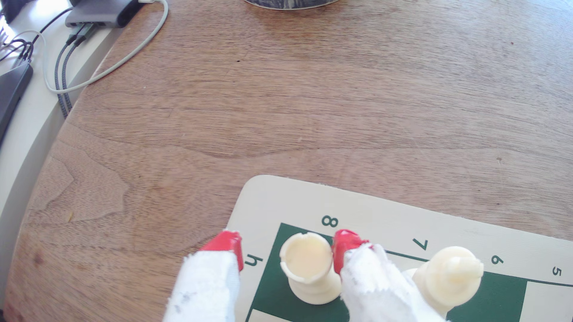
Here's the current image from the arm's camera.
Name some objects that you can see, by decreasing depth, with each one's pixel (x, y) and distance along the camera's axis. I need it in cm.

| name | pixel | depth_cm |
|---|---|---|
| green white chessboard | [528, 277] | 12.4 |
| white chess rook | [306, 261] | 11.3 |

